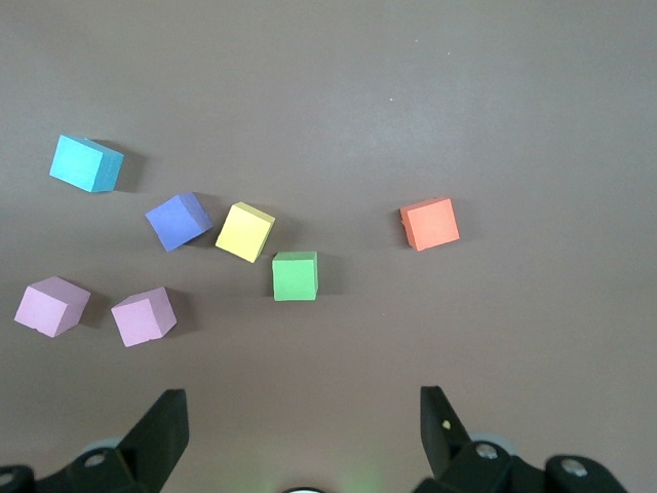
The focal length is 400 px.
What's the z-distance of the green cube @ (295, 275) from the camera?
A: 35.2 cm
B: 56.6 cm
B: 56.6 cm
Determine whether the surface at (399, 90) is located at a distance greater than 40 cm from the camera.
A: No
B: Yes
B: Yes
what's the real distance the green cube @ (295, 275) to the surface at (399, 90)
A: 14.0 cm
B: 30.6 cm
B: 30.6 cm
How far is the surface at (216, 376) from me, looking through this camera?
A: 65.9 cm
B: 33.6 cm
A: 65.9 cm
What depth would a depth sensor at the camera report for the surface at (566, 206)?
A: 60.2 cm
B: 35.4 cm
A: 60.2 cm
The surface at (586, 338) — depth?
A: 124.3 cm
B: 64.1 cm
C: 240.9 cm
B: 64.1 cm
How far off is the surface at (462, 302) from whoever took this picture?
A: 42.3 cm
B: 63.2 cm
B: 63.2 cm
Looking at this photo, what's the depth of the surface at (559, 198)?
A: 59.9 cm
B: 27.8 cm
A: 59.9 cm
